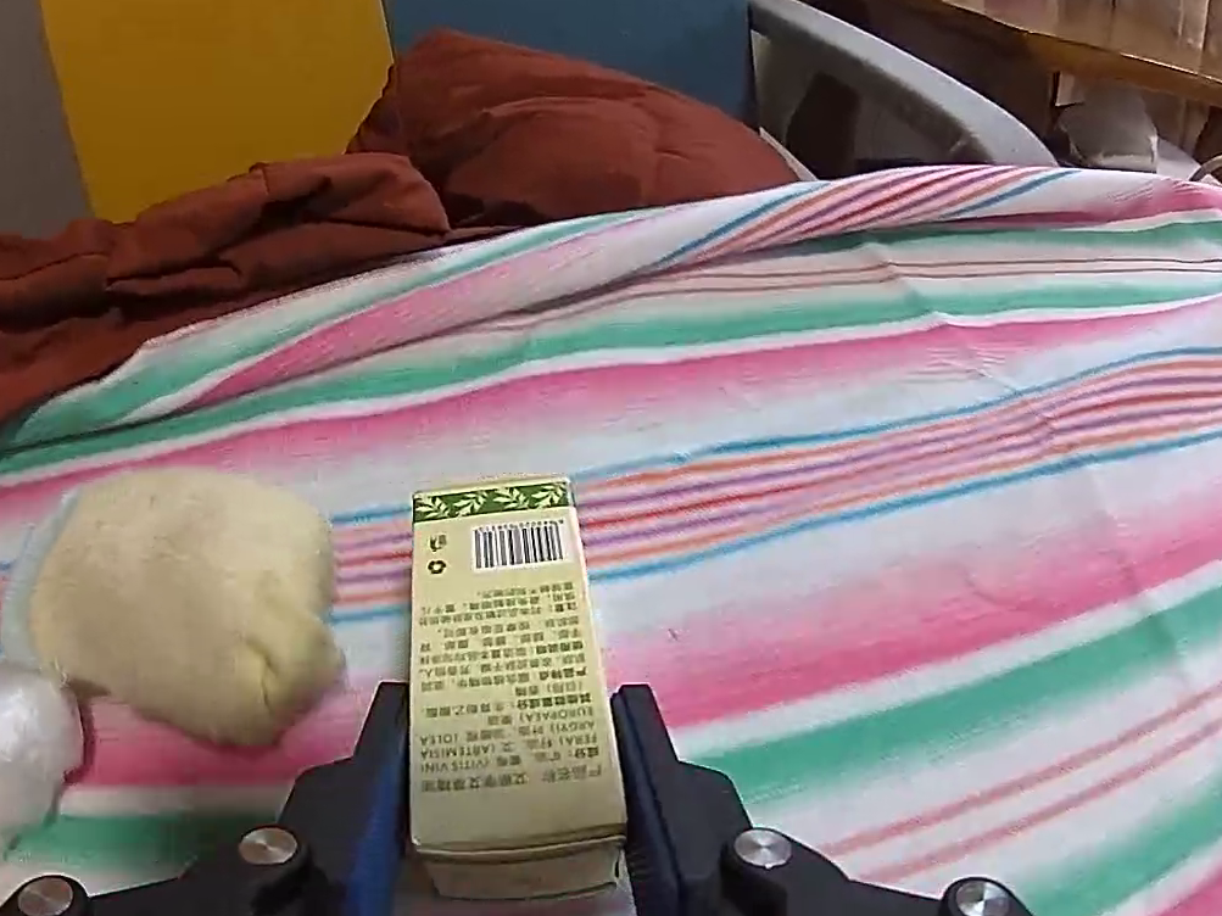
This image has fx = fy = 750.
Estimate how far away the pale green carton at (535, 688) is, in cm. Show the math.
Real size ≈ 3.0 cm
Endpoints: (408, 688), (606, 688)
Size in the image = 606 − 408 = 198 px
Distance from the camera = focal length × real size / size in the image = 750 × 3.0 / 198 = 11.4 cm
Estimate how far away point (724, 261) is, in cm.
23.9
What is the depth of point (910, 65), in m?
0.444
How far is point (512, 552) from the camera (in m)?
0.129
